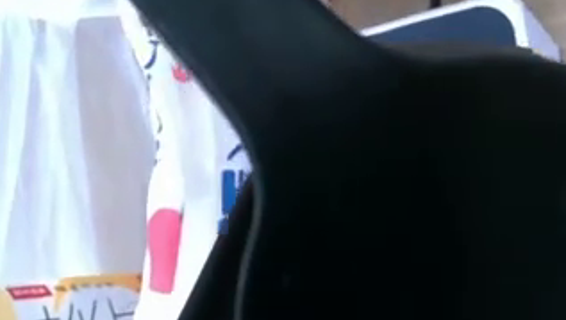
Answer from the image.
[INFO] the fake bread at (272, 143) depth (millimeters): not in frame
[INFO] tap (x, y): no tap in view
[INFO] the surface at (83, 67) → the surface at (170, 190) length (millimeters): 174
